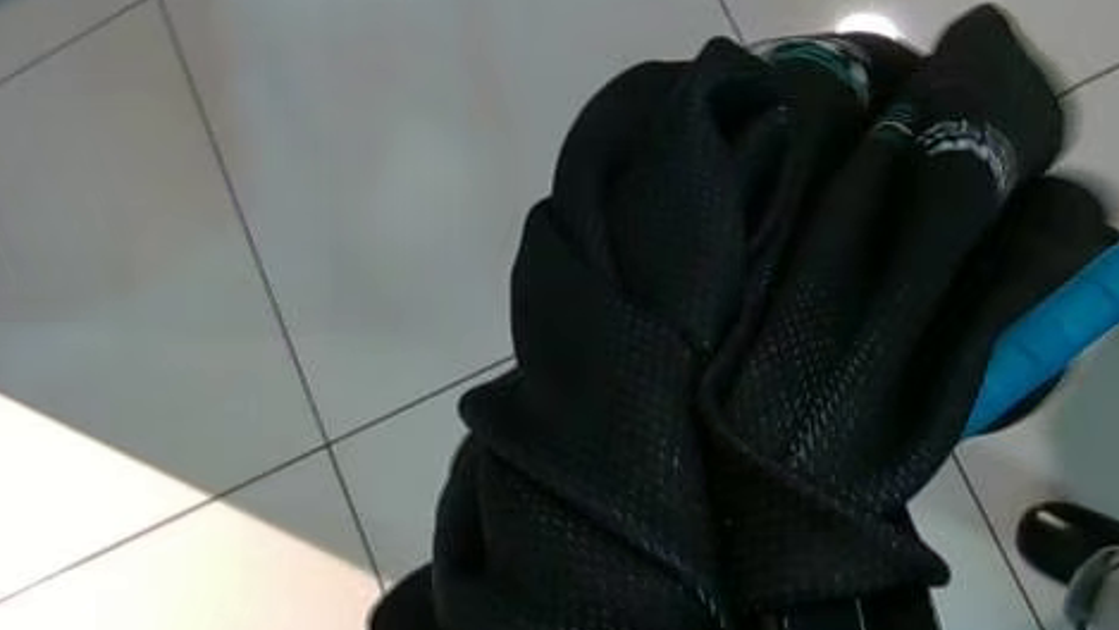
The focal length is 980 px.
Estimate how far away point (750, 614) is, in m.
0.070
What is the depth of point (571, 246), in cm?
8.8
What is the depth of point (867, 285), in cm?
8.5
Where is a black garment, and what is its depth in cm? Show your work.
Location: (779, 258)
Opposite edges: (511, 309), (911, 497)
Size in pixels = √((911 − 511)² + (497 − 309)²) = 442 px
Actual size ≈ 3.9 cm
Distance = focal length × actual size / size in pixels = 980 × 3.9 / 442 = 8.6 cm
